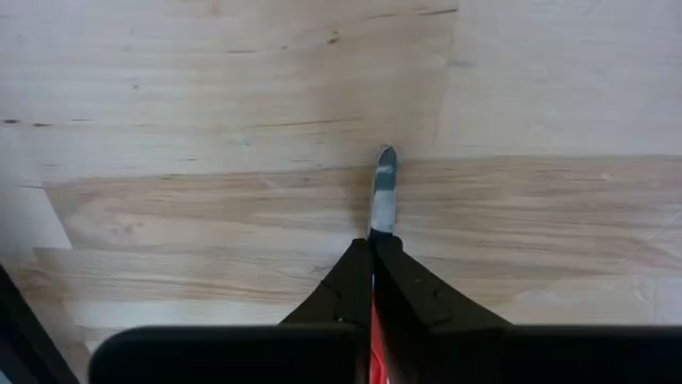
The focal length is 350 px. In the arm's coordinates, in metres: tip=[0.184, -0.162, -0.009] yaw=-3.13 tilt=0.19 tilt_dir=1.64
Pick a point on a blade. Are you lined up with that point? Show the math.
Blade: at (382, 208)
Where the gripper would land: (372, 237)
Offset right in the image ≈ 0.002 m
Offset up in the image ≈ 0.015 m
Image right, in the arm's axes = (cos(yaw), sin(yaw)) = (cos(-3.13), sin(-3.13)) = (-1.000, -0.012)
Image up, in the arm's axes = (-sin(yaw), cos(yaw)) = (0.012, -1.000)
Move = offset right × image right + offset up × image up = 0.002 × (-1.000, -0.012) + 0.015 × (0.012, -1.000) = (-0.002, -0.015) m
Target = tip + move = (0.184, -0.162) + (-0.002, -0.015) = (0.182, -0.177) m
Distance to move = √((-0.002)² + (-0.015)²) = 0.015 m
Lined up (within 0.02 m)? 0.015 < 0.02, so yes
